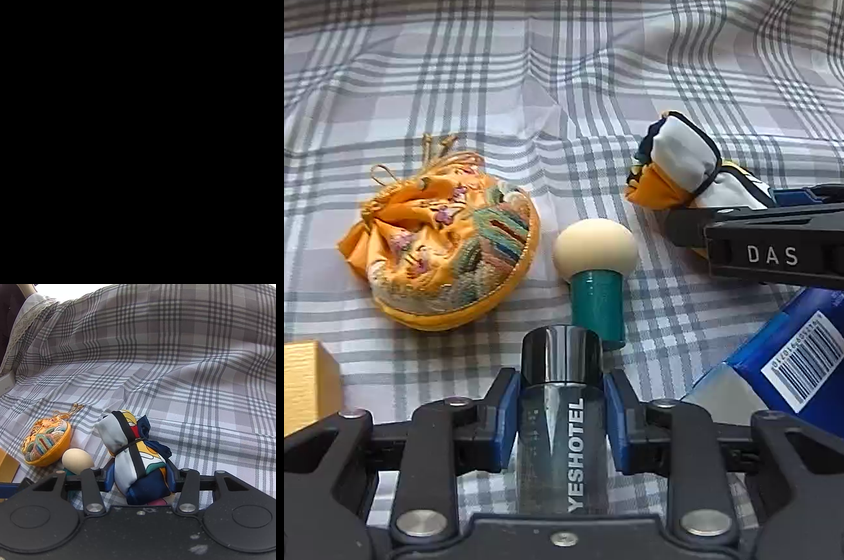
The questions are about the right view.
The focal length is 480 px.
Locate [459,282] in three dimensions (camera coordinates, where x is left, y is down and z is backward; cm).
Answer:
(4.0, 0.1, -18.2)

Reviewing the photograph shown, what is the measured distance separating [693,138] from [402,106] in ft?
0.614

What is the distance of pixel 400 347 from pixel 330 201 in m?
0.099

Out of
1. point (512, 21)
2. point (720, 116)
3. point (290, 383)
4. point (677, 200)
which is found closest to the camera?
point (290, 383)

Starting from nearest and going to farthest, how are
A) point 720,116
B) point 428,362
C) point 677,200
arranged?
point 428,362 < point 677,200 < point 720,116

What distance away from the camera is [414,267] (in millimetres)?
181

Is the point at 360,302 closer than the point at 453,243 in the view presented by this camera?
No

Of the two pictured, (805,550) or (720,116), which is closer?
(805,550)

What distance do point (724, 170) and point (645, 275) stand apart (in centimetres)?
6.7

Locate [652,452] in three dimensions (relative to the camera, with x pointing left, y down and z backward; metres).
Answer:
(-0.020, 0.039, -0.102)

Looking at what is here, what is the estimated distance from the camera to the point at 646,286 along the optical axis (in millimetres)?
241

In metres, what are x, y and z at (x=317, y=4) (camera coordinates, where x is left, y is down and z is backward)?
(0.206, -0.228, -0.317)

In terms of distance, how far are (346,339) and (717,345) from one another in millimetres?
176

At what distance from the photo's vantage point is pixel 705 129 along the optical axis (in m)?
0.314

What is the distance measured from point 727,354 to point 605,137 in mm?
144

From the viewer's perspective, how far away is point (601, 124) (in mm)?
301

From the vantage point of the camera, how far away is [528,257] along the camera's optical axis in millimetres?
199

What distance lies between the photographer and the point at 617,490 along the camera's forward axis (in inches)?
7.33

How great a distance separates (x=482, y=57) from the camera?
1.065ft

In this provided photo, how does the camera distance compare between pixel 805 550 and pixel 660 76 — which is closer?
pixel 805 550

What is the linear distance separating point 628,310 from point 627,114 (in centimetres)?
14.9

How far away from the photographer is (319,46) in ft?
1.037

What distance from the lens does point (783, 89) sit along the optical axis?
1.193 ft
